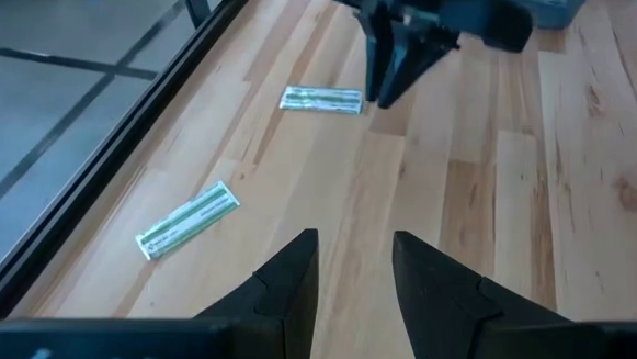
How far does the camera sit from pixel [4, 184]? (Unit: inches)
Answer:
64.2 in from the camera.
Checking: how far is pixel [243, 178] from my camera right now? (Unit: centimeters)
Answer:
It's 34.7 cm away.
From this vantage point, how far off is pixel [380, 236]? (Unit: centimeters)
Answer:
Looks like 29.6 cm.
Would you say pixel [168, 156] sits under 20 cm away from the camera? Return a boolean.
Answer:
false
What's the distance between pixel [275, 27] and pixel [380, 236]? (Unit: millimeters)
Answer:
Just about 350 mm.
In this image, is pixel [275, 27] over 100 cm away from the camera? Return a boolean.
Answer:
false
